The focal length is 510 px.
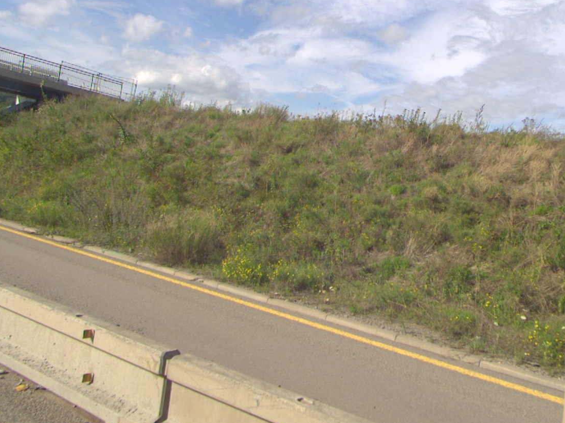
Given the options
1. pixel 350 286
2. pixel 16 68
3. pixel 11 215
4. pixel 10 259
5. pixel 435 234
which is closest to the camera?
pixel 350 286

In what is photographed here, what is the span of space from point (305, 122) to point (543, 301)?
1373cm

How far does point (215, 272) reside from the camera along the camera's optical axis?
27.6ft

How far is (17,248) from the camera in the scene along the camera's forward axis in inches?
369

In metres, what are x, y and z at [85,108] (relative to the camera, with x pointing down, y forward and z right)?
(-5.15, 28.13, -10.02)

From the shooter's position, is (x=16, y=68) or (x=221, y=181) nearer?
(x=221, y=181)

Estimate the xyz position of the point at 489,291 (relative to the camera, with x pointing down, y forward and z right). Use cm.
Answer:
(131, 815, 349)

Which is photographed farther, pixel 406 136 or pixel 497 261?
pixel 406 136

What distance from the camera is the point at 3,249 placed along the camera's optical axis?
9138 millimetres

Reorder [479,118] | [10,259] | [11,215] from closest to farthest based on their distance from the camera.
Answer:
[10,259] < [11,215] < [479,118]

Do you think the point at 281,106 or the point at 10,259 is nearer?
the point at 10,259

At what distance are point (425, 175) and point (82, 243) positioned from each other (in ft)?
26.2

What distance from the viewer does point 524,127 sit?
1345cm

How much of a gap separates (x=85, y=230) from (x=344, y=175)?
6219mm

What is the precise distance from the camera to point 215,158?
689 inches

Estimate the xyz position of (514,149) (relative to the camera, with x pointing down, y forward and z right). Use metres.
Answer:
(-1.57, 12.48, 6.06)

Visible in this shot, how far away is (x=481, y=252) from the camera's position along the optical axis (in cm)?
900

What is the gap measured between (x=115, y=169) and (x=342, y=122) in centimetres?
813

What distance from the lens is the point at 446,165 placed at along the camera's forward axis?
13.1 m

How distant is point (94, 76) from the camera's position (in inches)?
1688

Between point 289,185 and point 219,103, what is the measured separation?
11052mm

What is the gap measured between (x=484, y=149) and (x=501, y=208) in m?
4.05

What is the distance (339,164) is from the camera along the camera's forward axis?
46.6 feet
